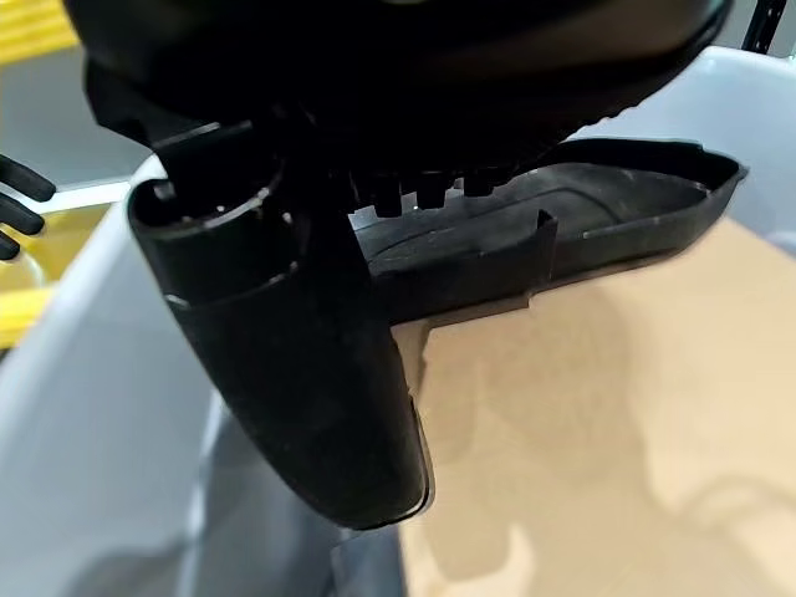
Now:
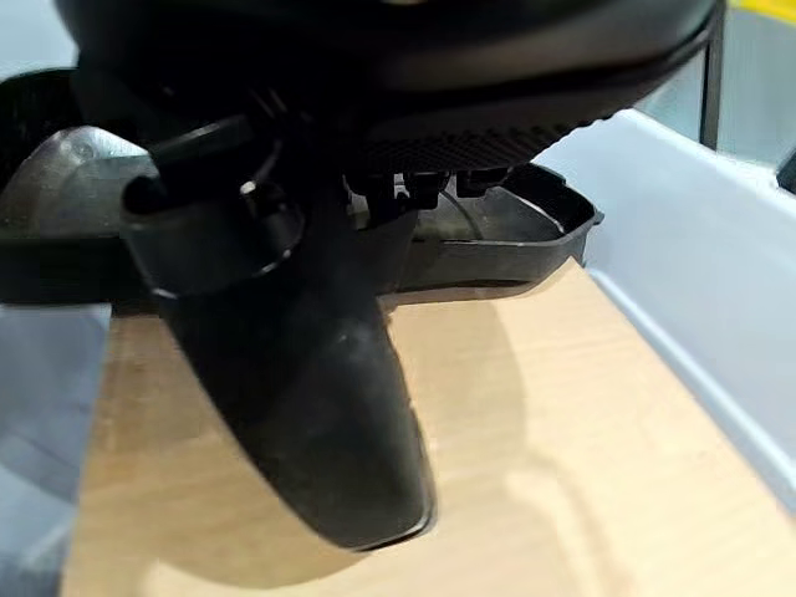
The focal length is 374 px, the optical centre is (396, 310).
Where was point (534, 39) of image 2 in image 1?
on the gripper
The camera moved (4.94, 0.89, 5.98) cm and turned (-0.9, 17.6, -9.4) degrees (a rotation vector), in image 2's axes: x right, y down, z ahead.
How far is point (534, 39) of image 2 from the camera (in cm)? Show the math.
Match in image 1: it moves with the camera, so can't triangulate
Depth ~ 4.7 cm
